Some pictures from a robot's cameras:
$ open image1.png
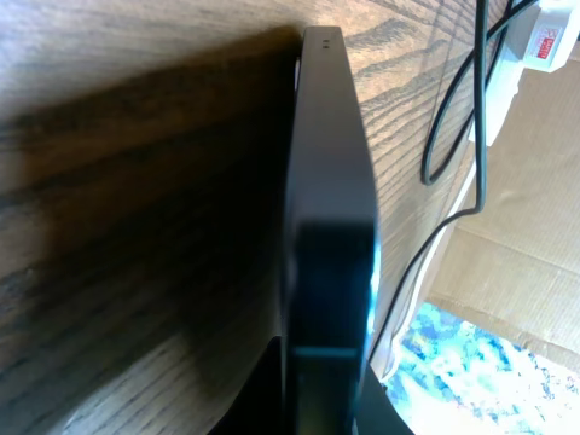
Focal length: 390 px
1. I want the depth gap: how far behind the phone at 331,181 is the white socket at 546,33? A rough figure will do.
About 263 millimeters.
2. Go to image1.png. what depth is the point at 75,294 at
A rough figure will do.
About 62 millimeters.
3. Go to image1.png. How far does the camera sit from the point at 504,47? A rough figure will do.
About 348 millimeters.
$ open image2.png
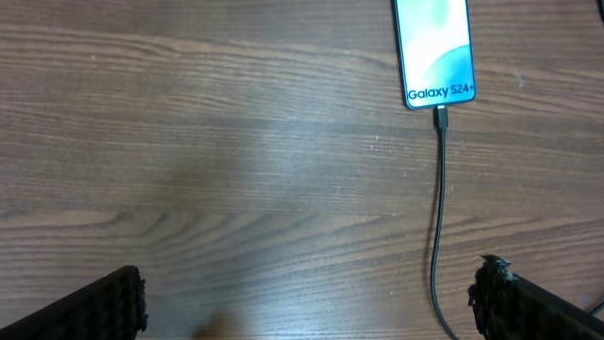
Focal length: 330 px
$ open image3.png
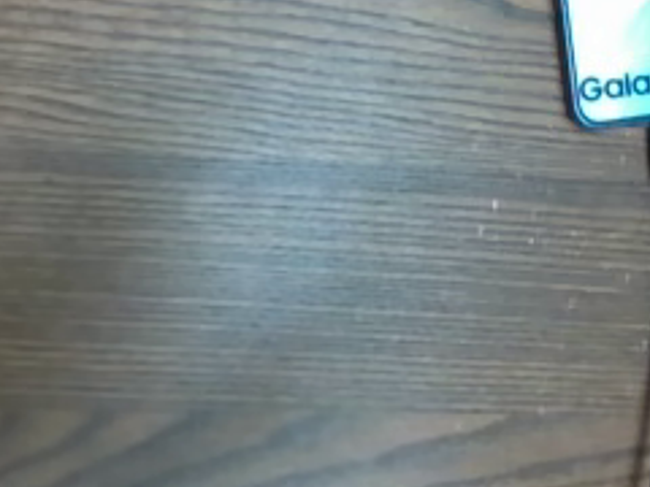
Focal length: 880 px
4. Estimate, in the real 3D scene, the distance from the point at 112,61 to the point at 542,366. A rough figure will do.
About 195 millimeters.
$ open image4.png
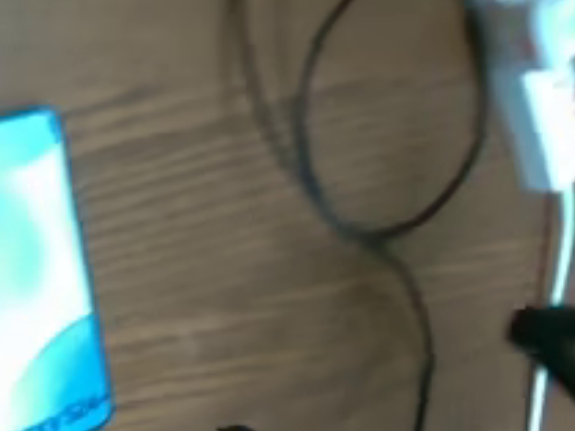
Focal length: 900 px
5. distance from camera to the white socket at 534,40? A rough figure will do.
About 594 millimeters.
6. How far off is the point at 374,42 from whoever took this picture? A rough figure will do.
About 560 millimeters.
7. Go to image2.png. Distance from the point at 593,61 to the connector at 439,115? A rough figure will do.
About 196 millimeters.
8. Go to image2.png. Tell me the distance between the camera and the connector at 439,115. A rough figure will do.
About 329 millimeters.
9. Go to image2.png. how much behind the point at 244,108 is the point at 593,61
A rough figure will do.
About 48 millimeters.
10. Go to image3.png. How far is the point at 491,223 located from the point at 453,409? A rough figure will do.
About 72 millimeters.
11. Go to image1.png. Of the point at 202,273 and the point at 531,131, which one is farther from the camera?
The point at 531,131.
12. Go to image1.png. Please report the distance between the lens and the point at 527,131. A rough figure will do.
About 764 millimeters.
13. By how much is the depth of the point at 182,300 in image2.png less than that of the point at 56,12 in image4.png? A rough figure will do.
82 millimeters.
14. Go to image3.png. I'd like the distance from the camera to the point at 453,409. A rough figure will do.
About 332 millimeters.
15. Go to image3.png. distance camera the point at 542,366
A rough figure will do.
About 338 millimeters.
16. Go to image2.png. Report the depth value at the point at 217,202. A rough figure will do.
About 312 millimeters.
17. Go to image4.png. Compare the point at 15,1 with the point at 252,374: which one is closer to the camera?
The point at 15,1.
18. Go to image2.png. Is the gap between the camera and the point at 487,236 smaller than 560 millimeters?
Yes.
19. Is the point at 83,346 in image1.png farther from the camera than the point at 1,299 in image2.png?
No.
